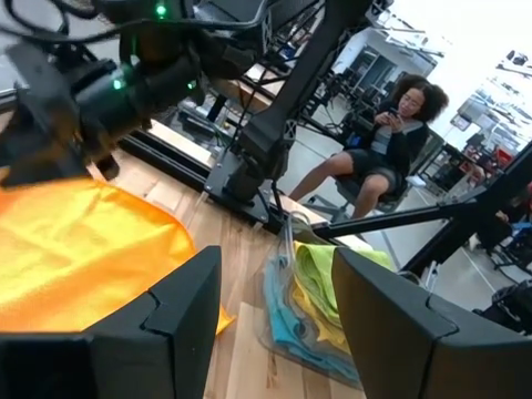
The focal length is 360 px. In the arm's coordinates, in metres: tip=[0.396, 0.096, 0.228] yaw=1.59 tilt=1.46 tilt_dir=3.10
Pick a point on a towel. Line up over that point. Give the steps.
Towel: at (39, 255)
Going straight down, the gripper lands: below the picture
Offset right in the picture ≈ -0.121 m
Offset up in the picture ≈ 0.195 m
Picture right, in the arm's axes = (cos(yaw), sin(yaw)) = (cos(1.59), sin(1.59)) = (-0.019, 1.000)
Picture up, in the arm's axes = (-sin(yaw), cos(yaw)) = (-1.000, -0.019)
Move = offset right · picture right + offset up · picture up = -0.121 · (-0.019, 1.000) + 0.195 · (-1.000, -0.019) = (-0.193, -0.125) m
New position = tip + move = (0.396, 0.096) + (-0.193, -0.125) = (0.203, -0.029) m
Length of the move = √((-0.193)² + (-0.125)²) = 0.230 m
Lined up before the move (within 0.02 m)? 0.230 ≥ 0.02, so no
